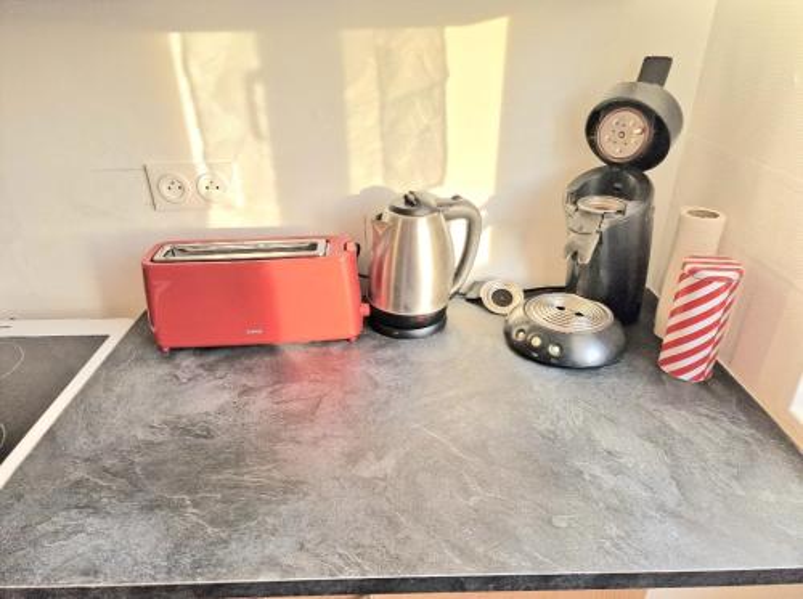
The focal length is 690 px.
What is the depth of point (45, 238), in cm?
129.0
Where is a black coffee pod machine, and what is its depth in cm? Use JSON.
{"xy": [619, 191], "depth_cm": 117.8}
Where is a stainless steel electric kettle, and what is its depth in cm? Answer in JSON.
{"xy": [418, 262], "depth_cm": 114.0}
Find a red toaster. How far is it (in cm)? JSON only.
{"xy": [252, 291], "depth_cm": 113.4}
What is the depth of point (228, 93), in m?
1.19
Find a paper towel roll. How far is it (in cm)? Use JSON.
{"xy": [683, 246], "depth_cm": 113.4}
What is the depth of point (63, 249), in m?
1.30
